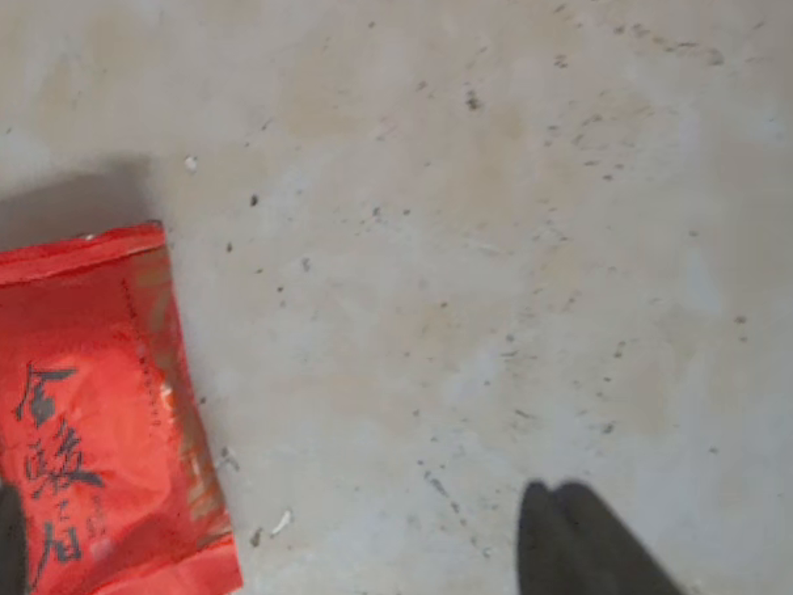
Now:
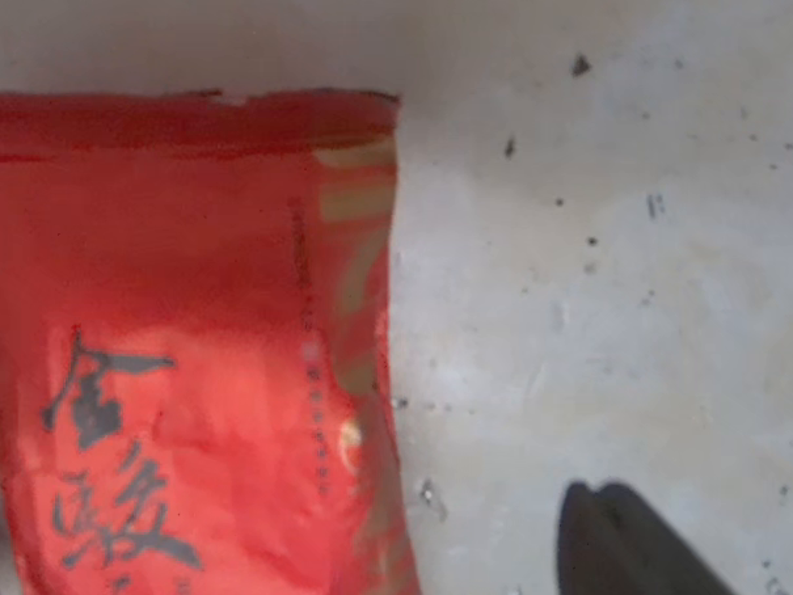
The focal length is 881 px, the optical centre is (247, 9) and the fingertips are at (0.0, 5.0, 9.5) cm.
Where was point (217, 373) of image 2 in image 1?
[101, 376]
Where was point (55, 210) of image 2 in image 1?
[12, 307]
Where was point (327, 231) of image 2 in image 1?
[142, 292]
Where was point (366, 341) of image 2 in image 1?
[170, 350]
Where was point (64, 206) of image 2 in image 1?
[17, 304]
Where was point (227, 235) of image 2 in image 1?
[95, 303]
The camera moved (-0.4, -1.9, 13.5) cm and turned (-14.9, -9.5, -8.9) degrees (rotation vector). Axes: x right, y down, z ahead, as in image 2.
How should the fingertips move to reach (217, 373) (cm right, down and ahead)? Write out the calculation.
Same point in image 1: (101, 376)
Lens distortion: small, but non-square pixels can throw off triangulation
Depth ≈ 10.5 cm
Right of the camera ≈ -0.4 cm
Down from the camera ≈ 4.1 cm
From the fingertips = (right, down, depth) − fingertips = (-0.4, 4.1, 10.5) − (0.0, 5.0, 9.5) = (-0.4, -0.9, 1.0) cm
Between the fingers? maybe
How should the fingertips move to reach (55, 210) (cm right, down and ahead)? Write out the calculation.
Same point in image 1: (12, 307)
Lens distortion: small, but non-square pixels can throw off triangulation
Depth ≈ 10.4 cm
Right of the camera ≈ -2.3 cm
Down from the camera ≈ 2.2 cm
From the fingertips = (right, down, depth) − fingertips = (-2.3, 2.2, 10.4) − (0.0, 5.0, 9.5) = (-2.3, -2.8, 0.9) cm
Between the fingers? no
